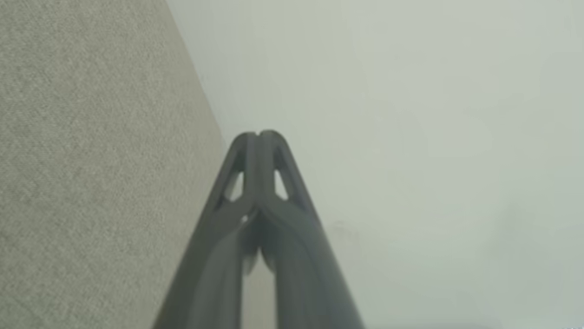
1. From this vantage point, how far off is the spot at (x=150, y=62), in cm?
It's roughly 32.5 cm from the lens.
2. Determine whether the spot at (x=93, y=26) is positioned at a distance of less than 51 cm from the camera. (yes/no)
yes
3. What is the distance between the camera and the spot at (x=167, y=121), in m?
The camera is 0.339 m from the spot at (x=167, y=121).
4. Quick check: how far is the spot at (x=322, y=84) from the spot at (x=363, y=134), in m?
Close to 0.130 m.
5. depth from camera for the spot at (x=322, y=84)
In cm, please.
Looks like 69.6 cm.
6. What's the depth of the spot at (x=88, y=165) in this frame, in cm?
About 23.5 cm from the camera.
